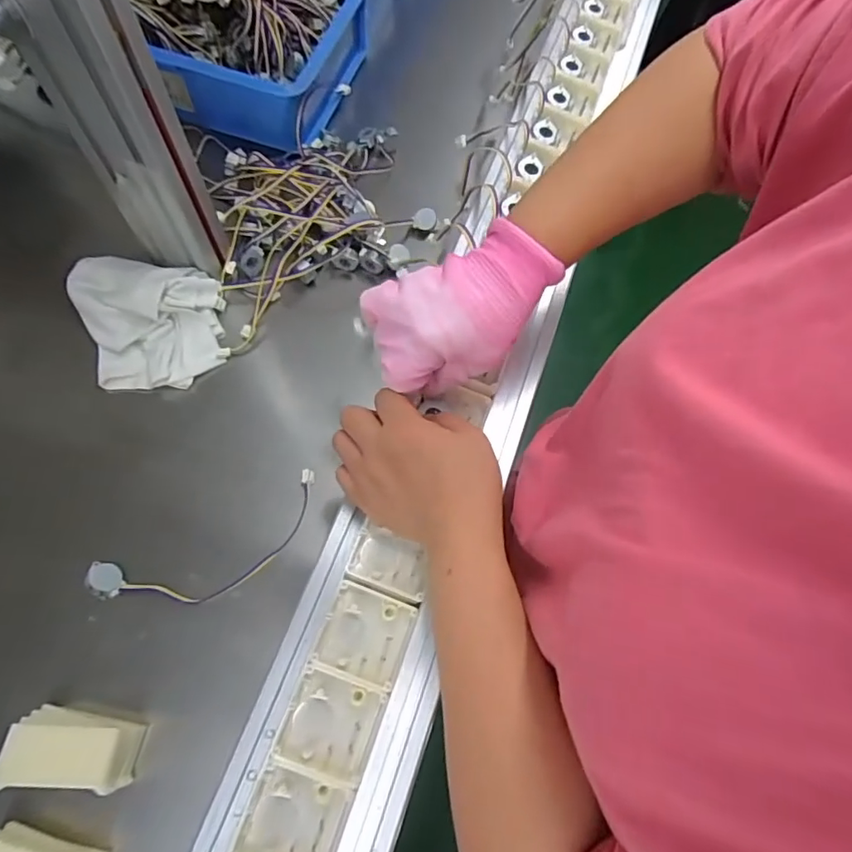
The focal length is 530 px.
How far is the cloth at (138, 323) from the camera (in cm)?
52.7
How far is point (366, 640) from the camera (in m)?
0.312
